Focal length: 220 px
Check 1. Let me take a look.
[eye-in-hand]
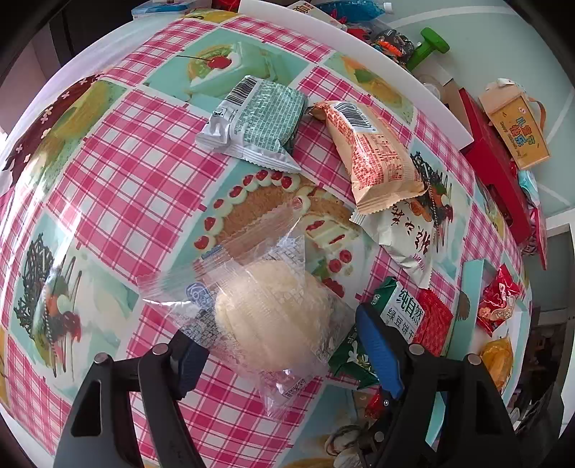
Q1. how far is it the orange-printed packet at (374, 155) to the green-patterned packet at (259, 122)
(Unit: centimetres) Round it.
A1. 7 centimeters

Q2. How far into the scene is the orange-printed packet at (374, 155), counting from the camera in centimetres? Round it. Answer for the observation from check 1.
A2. 12 centimeters

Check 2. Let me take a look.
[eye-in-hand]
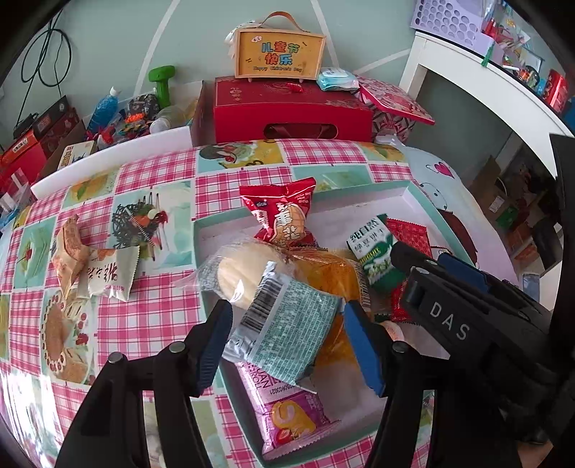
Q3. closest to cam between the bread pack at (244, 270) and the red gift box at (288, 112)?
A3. the bread pack

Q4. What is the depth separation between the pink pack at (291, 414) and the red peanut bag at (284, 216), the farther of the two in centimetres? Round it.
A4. 7 centimeters

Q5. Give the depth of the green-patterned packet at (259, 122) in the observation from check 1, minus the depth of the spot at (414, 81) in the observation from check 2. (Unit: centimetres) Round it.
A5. -32 centimeters

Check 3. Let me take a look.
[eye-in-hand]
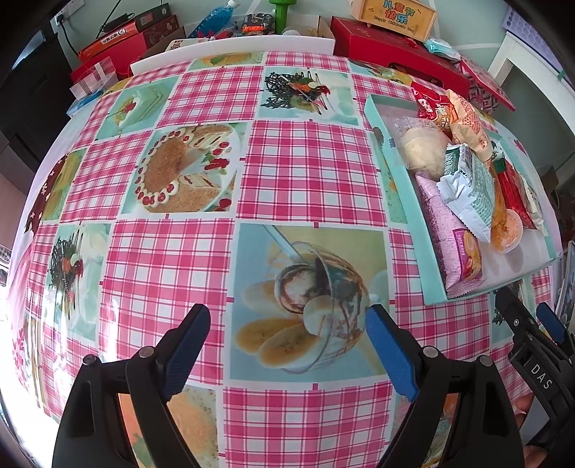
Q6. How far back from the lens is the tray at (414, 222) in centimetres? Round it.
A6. 16 centimeters

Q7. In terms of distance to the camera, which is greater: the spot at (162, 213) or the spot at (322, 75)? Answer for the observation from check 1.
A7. the spot at (322, 75)

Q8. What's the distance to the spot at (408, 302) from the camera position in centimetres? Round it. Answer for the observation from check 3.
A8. 15 centimeters

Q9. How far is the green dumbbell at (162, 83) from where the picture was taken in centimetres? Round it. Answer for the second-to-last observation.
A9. 37 centimeters

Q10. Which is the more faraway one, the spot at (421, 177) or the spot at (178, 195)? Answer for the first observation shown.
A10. the spot at (421, 177)

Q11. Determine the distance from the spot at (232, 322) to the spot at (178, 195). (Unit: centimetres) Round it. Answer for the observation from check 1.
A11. 9 centimeters

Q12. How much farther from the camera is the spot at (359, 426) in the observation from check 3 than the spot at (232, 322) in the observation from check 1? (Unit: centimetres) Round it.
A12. 4 centimeters

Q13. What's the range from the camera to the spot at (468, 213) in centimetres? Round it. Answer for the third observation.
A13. 12 centimeters

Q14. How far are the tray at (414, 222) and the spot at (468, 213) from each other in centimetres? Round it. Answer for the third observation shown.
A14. 5 centimeters

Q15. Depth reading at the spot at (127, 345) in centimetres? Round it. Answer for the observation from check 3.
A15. 13 centimeters

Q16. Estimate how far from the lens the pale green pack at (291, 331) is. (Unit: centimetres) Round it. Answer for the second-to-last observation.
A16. 12 centimeters

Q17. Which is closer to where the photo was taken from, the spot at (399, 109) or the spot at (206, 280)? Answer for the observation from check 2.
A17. the spot at (206, 280)

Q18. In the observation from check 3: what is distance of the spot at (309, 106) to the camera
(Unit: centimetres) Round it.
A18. 22 centimeters

